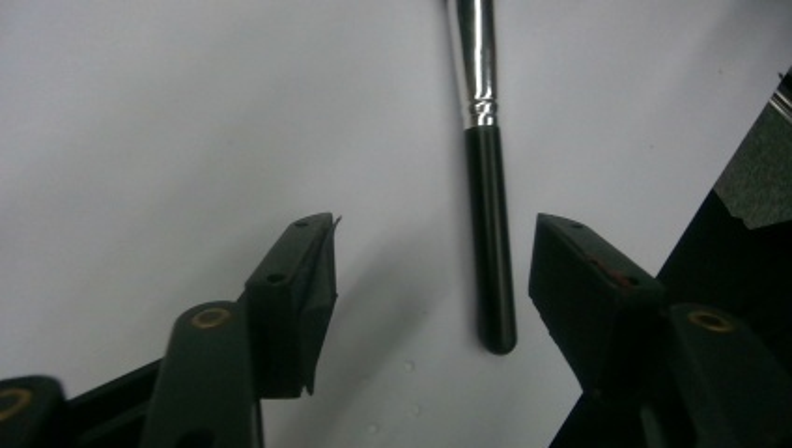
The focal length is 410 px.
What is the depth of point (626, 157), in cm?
15.7
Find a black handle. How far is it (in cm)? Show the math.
Position in the image: (482, 135)
Edges: (481, 128), (499, 353)
Apparent size = √((499 - 481)² + (353 - 128)²) = 226 px
Actual size ≈ 7.3 cm
Depth = focal length × actual size / apparent size = 410 × 7.3 / 226 = 13.2 cm
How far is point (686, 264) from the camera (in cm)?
25.3
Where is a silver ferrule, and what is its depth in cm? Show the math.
Position in the image: (471, 34)
Edges: (455, 64), (496, 60)
Apparent size = √((496 - 455)² + (64 - 60)²) = 41 px
Actual size ≈ 1.4 cm
Depth = focal length × actual size / apparent size = 410 × 1.4 / 41 = 14.0 cm
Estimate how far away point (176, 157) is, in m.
0.12
